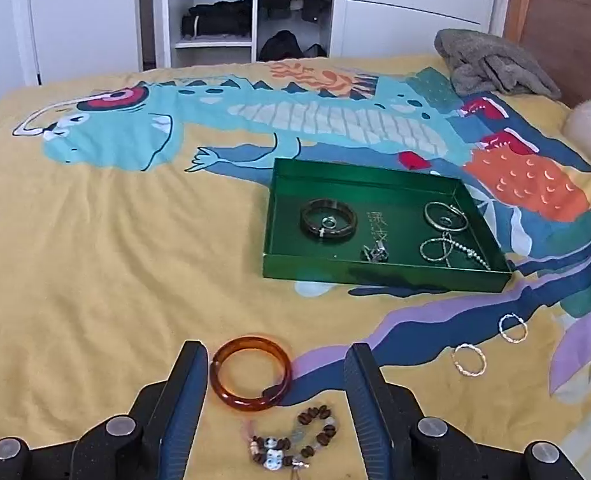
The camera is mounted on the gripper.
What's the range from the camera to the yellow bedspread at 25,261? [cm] Somewhere near 41.6cm.
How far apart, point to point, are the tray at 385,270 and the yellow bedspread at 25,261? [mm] roughly 444mm
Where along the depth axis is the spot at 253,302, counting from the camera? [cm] Maybe 40.5cm.
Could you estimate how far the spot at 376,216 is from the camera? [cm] Maybe 54.0cm.
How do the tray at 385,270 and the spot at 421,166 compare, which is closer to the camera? The tray at 385,270 is in front.
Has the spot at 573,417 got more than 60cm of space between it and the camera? No.
